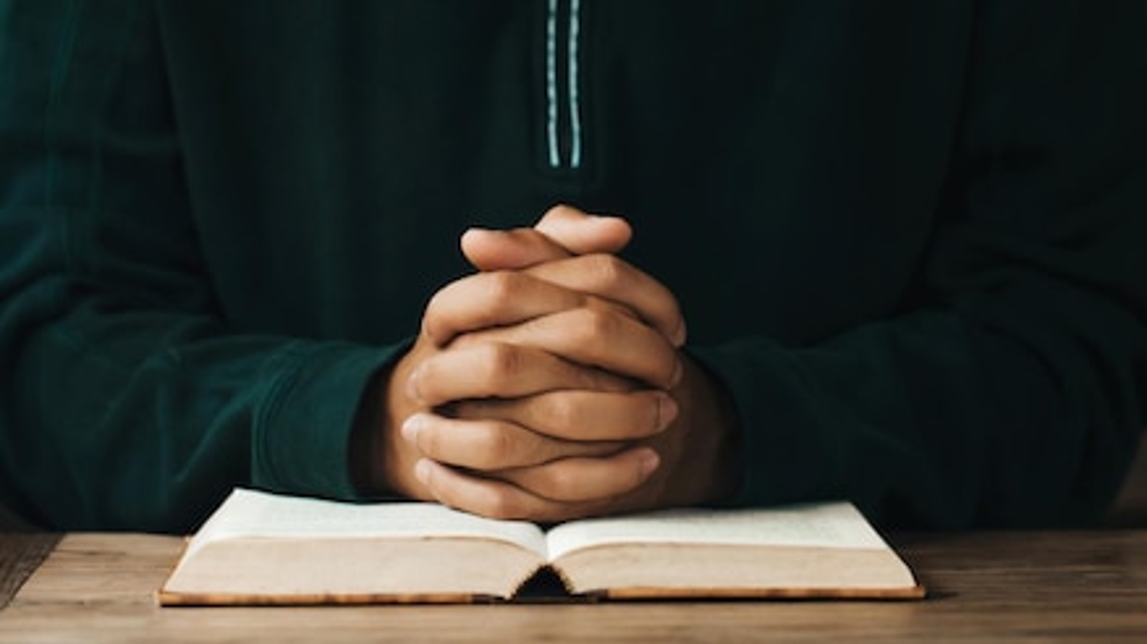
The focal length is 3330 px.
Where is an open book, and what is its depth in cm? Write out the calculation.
Position in the image: (519, 553)
Opposite edges: (184, 553), (907, 569)
Size in pixels = √((907 − 184)² + (569 − 553)²) = 723 px
Physical size ≈ 27.5 cm
Distance from the camera = focal length × physical size / size in pixels = 3330 × 27.5 / 723 = 126.7 cm
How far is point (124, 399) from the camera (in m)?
1.55
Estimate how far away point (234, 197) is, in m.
1.70
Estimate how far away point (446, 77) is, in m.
1.70
